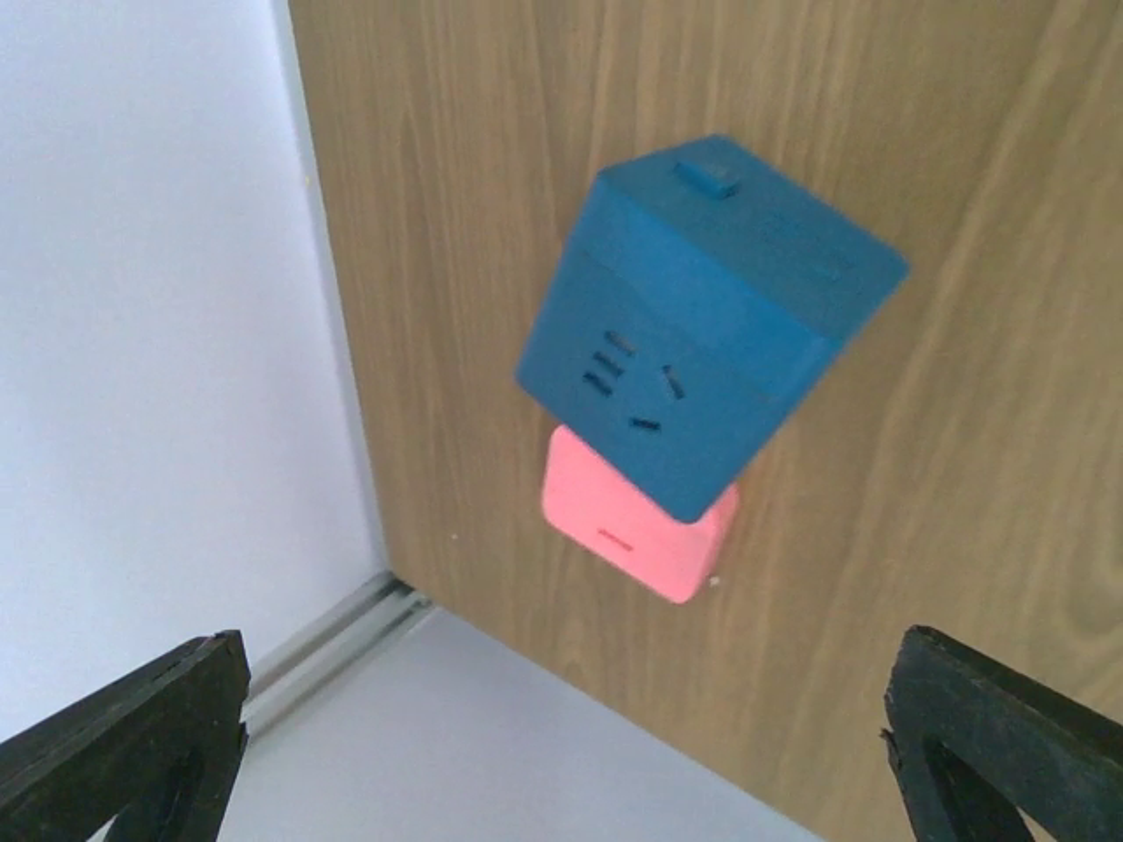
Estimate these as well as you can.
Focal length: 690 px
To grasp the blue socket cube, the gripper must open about 56 millimetres.
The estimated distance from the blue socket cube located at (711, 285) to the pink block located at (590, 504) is 126 millimetres.
